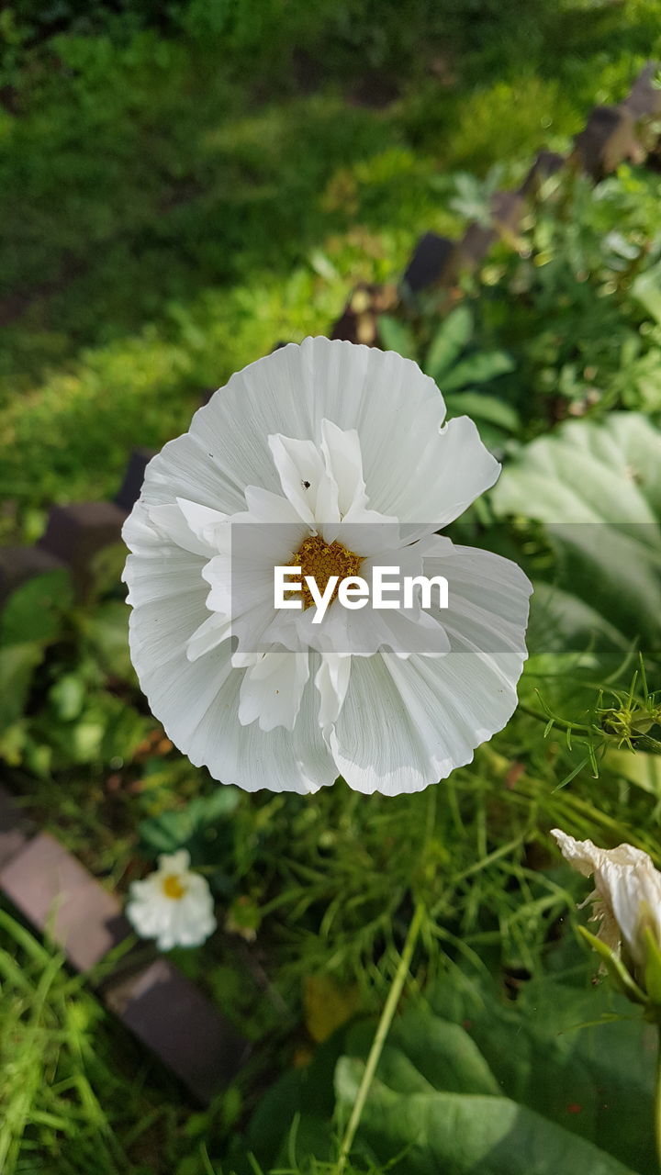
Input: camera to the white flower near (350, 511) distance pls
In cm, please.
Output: Close to 16.5 centimetres.
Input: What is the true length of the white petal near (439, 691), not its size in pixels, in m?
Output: 0.048 metres, roughly.
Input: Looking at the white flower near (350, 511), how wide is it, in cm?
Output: The white flower near (350, 511): about 7.7 centimetres.
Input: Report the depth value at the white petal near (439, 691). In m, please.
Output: 0.178 metres from the camera.
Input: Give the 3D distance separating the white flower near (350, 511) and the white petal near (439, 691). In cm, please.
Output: roughly 3.7 centimetres
